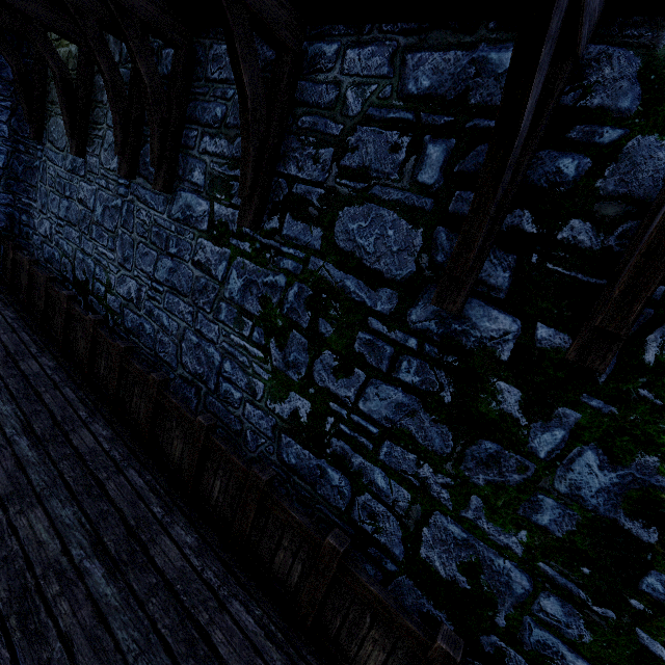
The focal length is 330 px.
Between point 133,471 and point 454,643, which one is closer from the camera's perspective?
point 454,643

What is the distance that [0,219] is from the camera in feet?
23.8

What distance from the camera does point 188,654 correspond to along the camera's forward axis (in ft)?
8.75

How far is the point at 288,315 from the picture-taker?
337 centimetres

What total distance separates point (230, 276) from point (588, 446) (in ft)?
11.6

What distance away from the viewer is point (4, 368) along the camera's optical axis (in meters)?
4.98

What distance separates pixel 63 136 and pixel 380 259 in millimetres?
6827

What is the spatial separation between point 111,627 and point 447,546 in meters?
2.76

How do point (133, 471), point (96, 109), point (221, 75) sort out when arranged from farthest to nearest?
point (96, 109) > point (133, 471) > point (221, 75)

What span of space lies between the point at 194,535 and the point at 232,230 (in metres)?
3.36

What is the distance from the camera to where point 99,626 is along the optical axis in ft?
8.69

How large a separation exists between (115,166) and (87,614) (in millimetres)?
5515

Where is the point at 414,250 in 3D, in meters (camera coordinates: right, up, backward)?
(0.64, 0.64, -2.61)

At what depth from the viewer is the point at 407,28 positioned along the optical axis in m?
2.53

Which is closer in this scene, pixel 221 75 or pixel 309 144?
pixel 309 144

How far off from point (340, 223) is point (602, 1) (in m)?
1.97

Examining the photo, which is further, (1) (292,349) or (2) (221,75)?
(2) (221,75)

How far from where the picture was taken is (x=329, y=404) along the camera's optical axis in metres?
3.16

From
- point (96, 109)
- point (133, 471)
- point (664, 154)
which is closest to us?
point (664, 154)

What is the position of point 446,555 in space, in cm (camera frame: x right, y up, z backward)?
(90, -176, -263)

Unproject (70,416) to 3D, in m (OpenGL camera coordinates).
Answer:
(-3.58, -1.14, -4.54)

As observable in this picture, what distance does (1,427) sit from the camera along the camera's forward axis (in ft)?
13.3

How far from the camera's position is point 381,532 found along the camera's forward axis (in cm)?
294
